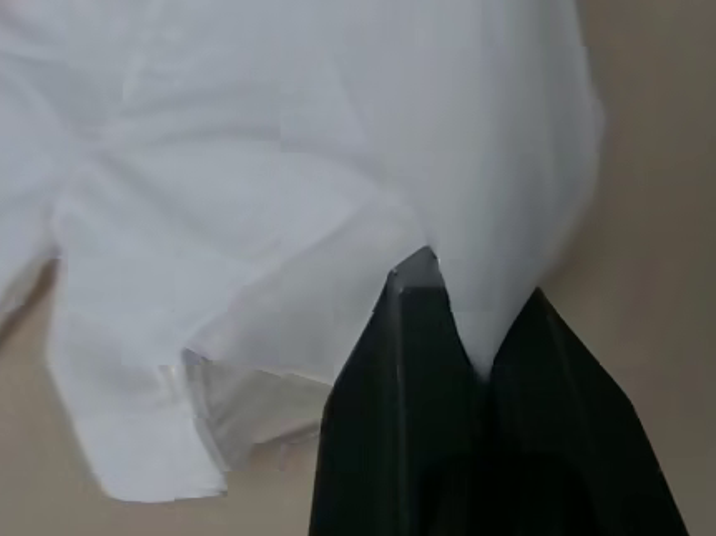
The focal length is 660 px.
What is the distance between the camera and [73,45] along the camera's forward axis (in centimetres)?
27.3

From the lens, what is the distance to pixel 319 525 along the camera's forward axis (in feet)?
0.191

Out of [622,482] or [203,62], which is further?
[203,62]

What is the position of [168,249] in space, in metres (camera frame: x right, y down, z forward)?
(-0.062, -0.006, 0.216)

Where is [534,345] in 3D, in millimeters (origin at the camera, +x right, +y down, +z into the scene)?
(18, 8, 65)

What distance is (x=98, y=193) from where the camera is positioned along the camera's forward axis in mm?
239

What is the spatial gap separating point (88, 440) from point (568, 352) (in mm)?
190

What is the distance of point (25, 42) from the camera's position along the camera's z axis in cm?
28.7

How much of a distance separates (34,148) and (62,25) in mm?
57

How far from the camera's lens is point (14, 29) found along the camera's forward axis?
29.3 cm

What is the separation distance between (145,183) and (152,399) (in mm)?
76

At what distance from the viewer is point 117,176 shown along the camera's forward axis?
23.7 cm

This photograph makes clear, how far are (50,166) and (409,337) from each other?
0.235 metres

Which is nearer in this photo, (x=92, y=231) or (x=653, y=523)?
(x=653, y=523)

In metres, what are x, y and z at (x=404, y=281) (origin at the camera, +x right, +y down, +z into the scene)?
(0.005, 0.001, 0.071)

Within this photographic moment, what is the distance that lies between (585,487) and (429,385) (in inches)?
0.66

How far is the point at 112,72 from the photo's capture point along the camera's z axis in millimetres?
259

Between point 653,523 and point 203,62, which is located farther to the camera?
point 203,62

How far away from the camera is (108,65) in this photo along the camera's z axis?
261 millimetres

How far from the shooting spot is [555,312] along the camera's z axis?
0.223ft

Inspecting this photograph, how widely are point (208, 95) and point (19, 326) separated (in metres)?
0.125
